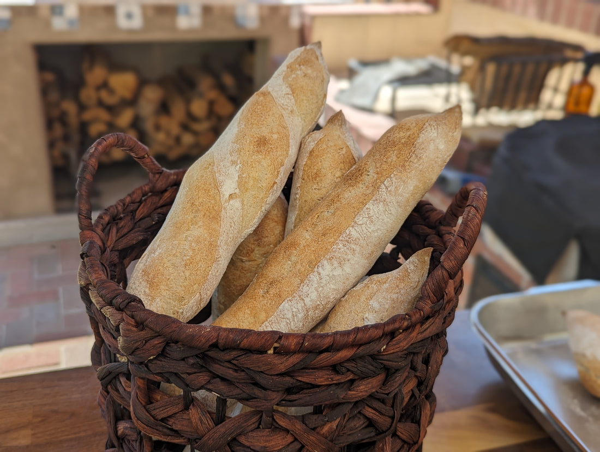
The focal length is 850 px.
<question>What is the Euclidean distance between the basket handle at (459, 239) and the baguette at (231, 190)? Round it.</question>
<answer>23 cm</answer>
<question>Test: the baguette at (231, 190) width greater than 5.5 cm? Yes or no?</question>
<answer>yes</answer>
